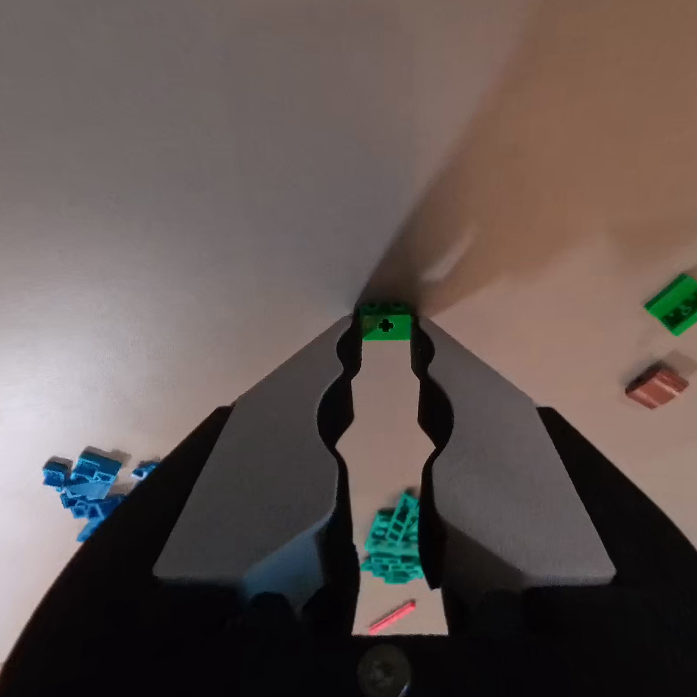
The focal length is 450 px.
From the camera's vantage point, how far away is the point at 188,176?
0.13m

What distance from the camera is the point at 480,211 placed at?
131mm

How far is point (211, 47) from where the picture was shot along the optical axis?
113 millimetres

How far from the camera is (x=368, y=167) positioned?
0.13 meters

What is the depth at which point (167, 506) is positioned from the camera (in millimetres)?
77

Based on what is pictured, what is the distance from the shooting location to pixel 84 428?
0.19 metres

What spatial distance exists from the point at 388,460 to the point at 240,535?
13.5 centimetres

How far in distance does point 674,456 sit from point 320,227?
0.610ft

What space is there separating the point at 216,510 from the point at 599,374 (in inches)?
5.90

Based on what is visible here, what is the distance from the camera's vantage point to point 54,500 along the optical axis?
22.1 centimetres

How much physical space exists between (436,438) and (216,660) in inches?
2.53

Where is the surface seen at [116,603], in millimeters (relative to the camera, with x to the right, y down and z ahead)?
(-31, 35, 63)

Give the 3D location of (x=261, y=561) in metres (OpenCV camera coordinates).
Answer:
(-0.012, 0.031, 0.066)

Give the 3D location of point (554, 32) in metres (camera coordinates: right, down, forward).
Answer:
(0.049, -0.075, 0.105)

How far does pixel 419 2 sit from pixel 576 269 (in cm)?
8.6

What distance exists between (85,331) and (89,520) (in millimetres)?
113

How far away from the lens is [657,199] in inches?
4.95

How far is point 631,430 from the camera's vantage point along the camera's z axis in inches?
7.18
